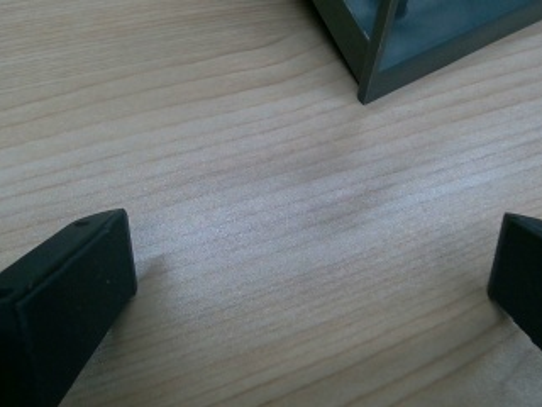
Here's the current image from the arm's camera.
The range from the camera to the basket @ <392, 51> is 11.8 centimeters.
The range from the camera to the spot at <11, 187> is 11.5 centimeters.
The range from the camera to the spot at <241, 219> is 11.1 centimeters.
The range from the camera to the spot at <156, 129> is 12.4 centimeters.
